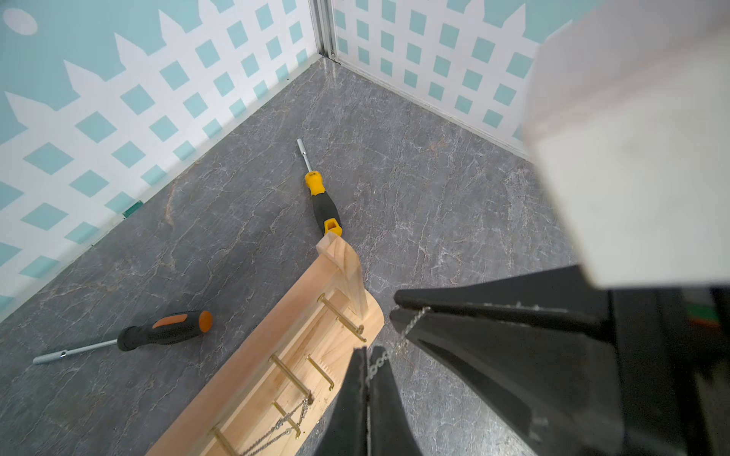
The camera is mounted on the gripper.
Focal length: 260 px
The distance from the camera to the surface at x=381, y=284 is 0.339 m.
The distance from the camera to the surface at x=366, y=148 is 0.440 m.
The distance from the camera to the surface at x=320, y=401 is 0.274 m.
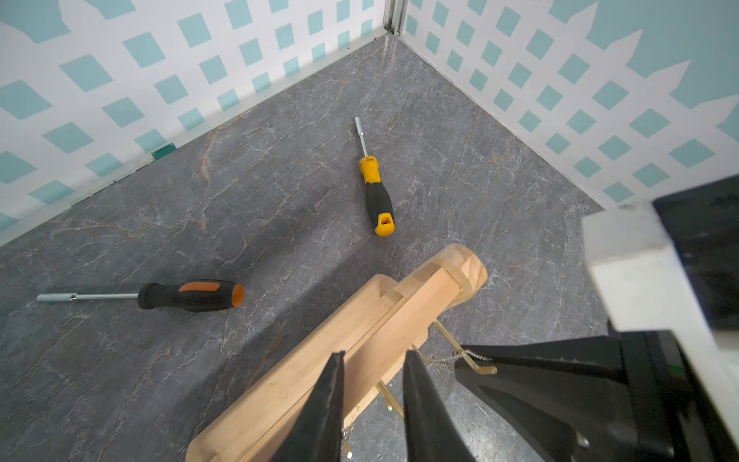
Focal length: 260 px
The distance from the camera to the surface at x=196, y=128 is 0.389 m.
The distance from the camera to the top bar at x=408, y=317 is 0.127 m.
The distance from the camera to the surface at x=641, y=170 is 0.391 m.
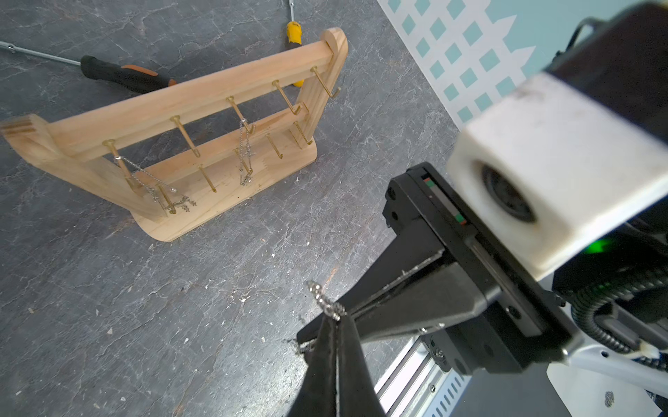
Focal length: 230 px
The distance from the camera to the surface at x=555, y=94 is 0.056 m.
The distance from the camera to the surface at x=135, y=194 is 0.208 m.
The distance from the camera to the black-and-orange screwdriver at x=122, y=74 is 0.288 m.
